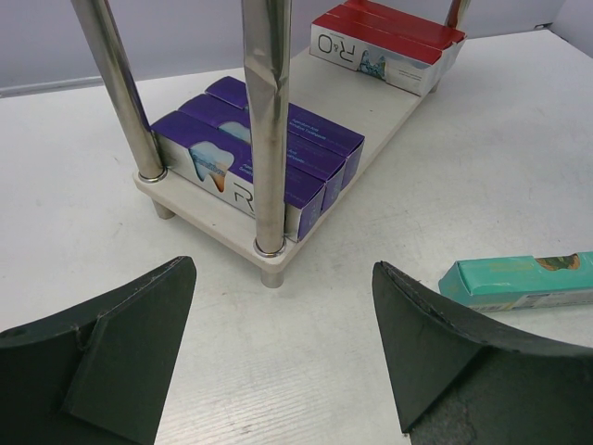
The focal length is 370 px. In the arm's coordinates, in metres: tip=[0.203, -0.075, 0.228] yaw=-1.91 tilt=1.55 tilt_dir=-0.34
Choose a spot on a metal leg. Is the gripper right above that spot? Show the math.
Metal leg: at (95, 18)
Going straight down, the gripper lands at: (279, 398)
Gap right in the image: about -0.139 m
Gap up in the image: about 0.194 m
Image right, in the arm's axes = (cos(yaw), sin(yaw)) = (cos(-1.91), sin(-1.91)) = (-0.333, -0.943)
Image up, in the arm's axes = (-sin(yaw), cos(yaw)) = (0.943, -0.333)
Move = gap right * image right + gap up * image up = -0.139 * (-0.333, -0.943) + 0.194 * (0.943, -0.333) = (0.229, 0.066) m
Target = tip + move = (0.203, -0.075) + (0.229, 0.066) = (0.432, -0.009) m
Length of the move = sqrt(0.229^2 + 0.066^2) = 0.238 m
Lined up (within 0.02 m)? 0.238 >= 0.02, so no
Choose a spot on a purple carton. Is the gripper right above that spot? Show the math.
Purple carton: at (213, 159)
Going straight down, the gripper lands at: (279, 398)
Gap right in the image: about -0.069 m
Gap up in the image: about 0.177 m
Image right, in the arm's axes = (cos(yaw), sin(yaw)) = (cos(-1.91), sin(-1.91)) = (-0.333, -0.943)
Image up, in the arm's axes = (-sin(yaw), cos(yaw)) = (0.943, -0.333)
Move = gap right * image right + gap up * image up = -0.069 * (-0.333, -0.943) + 0.177 * (0.943, -0.333) = (0.190, 0.006) m
Target = tip + move = (0.203, -0.075) + (0.190, 0.006) = (0.393, -0.069) m
Length of the move = sqrt(0.190^2 + 0.006^2) = 0.190 m
Lined up (within 0.02 m)? 0.190 >= 0.02, so no
